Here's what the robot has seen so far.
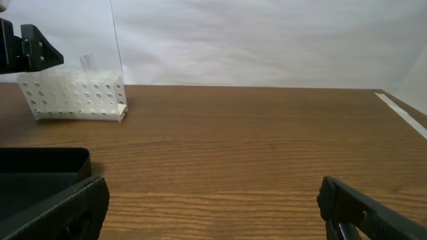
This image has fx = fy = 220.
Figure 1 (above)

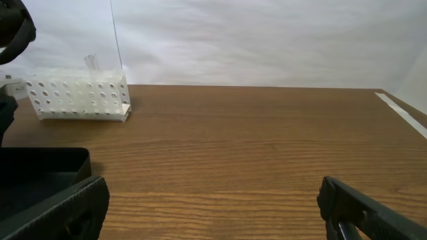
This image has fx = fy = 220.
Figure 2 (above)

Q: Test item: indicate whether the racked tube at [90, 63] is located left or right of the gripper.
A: left
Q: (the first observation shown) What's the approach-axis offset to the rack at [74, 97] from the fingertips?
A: 32.3 cm
